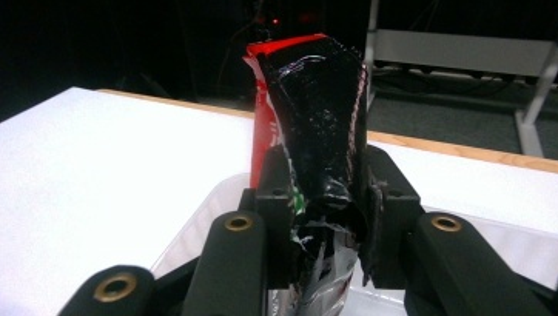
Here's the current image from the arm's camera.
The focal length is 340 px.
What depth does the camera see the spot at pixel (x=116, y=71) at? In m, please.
That's 1.54 meters.

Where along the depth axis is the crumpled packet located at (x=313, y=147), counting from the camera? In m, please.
0.09 meters, roughly.

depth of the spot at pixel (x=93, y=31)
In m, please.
It's 1.40 meters away.

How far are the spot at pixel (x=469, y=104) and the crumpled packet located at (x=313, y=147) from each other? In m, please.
That's roughly 2.01 meters.

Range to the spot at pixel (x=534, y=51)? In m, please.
1.38 meters from the camera.

